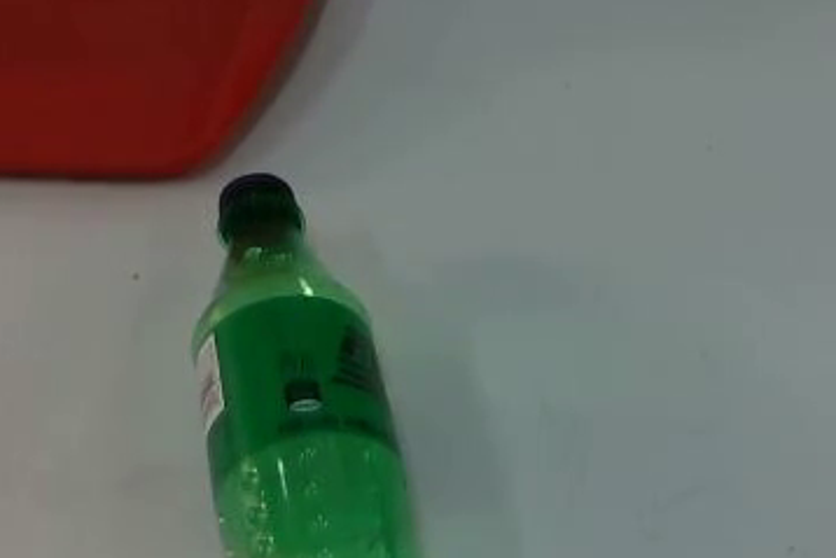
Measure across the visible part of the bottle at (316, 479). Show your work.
Physical size ≈ 5.6 cm
Edges: (216, 505), (399, 459)
Size in the image = sqrt((399 - 216)^2 + (505 - 459)^2) = 189 px
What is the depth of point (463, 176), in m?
0.588
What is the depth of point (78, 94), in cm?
63.2
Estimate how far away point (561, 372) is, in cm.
51.6
